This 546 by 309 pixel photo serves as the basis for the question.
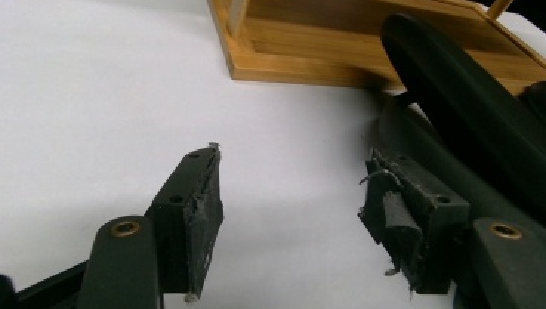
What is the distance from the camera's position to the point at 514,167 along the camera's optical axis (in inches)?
5.46

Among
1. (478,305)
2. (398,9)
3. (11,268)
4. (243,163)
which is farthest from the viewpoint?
(398,9)

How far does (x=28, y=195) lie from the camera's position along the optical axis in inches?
5.22

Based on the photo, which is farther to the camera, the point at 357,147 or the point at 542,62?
the point at 542,62

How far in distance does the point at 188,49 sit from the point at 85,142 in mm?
106

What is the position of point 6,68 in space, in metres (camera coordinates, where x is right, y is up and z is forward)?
(-0.144, 0.047, 0.171)

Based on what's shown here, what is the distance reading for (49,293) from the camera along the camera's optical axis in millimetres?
61

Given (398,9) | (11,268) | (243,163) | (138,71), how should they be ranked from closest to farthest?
(11,268) < (243,163) < (138,71) < (398,9)

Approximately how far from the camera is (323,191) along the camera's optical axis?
0.185 metres

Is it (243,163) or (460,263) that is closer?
(460,263)

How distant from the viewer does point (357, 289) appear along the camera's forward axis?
0.152 metres

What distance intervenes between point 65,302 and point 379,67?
0.906ft

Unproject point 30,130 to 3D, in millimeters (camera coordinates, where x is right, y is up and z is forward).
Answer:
(-117, 11, 152)

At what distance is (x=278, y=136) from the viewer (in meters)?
0.201

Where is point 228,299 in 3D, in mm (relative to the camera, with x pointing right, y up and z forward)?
(-18, -60, 131)

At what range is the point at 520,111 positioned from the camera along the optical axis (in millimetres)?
153

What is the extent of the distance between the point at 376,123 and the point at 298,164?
3.40 inches

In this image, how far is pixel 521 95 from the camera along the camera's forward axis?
1.138ft

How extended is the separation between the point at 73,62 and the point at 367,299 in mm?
208

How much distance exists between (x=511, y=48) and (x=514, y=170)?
16.20 inches

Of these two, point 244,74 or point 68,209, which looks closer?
point 68,209

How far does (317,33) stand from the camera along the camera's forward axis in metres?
0.296

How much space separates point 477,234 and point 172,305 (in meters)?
0.108
